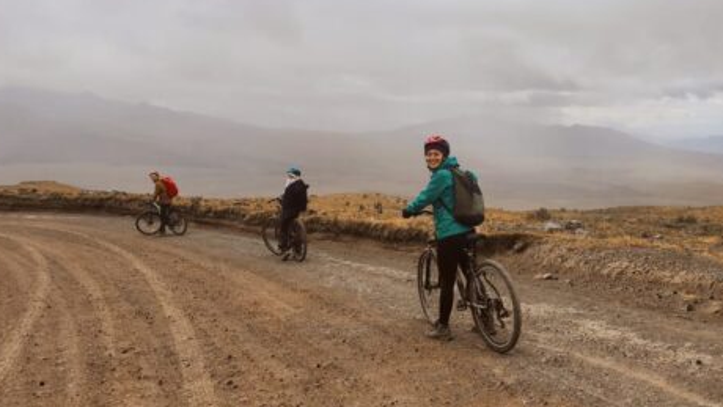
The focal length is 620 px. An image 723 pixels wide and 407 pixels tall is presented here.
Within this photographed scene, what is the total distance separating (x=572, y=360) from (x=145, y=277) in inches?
378

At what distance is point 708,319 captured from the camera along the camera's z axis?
31.6 feet

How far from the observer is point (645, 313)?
998 cm

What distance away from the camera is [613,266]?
12.4 meters

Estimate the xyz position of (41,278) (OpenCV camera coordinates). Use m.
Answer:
(-7.03, 1.66, 13.79)

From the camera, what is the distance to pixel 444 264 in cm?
857

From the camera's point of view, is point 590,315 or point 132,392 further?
point 590,315

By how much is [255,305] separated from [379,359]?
374 centimetres

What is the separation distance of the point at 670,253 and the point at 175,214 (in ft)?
54.9

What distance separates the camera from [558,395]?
6.67 meters

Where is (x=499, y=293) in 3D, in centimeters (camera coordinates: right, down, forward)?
(185, 120, 829)

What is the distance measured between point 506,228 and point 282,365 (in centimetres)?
1102

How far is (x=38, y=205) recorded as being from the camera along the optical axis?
116ft

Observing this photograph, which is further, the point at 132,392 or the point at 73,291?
the point at 73,291

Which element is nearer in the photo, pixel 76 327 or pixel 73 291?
pixel 76 327

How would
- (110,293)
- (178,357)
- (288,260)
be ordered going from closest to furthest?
1. (178,357)
2. (110,293)
3. (288,260)

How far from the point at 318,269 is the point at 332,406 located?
838 cm

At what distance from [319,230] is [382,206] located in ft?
36.4

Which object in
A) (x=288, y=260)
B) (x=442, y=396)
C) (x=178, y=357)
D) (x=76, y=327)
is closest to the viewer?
(x=442, y=396)

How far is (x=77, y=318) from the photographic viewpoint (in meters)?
10.3

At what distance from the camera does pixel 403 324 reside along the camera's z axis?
9.63 meters

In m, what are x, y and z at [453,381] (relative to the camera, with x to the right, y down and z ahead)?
(1.07, 2.07, 7.21)

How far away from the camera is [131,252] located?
58.0 ft
